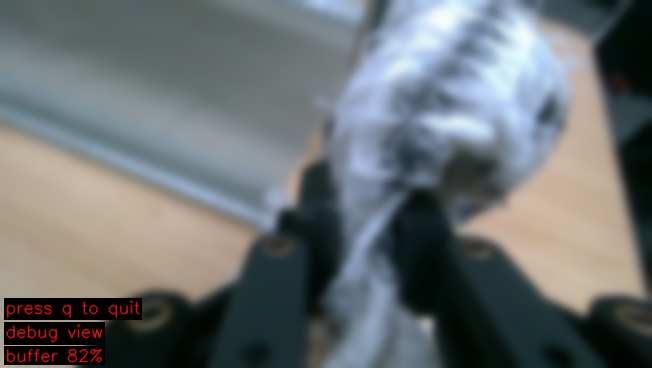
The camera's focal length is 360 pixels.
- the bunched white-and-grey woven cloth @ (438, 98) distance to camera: 0.075 metres
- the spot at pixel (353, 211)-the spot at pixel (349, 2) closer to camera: the spot at pixel (353, 211)
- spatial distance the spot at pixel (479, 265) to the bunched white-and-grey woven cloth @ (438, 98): 0.035 metres
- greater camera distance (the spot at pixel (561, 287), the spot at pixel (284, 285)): the spot at pixel (561, 287)
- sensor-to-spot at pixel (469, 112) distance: 0.075 metres
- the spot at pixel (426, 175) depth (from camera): 0.078 metres
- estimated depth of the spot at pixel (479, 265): 0.067 metres
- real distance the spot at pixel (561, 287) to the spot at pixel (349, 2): 0.325 metres
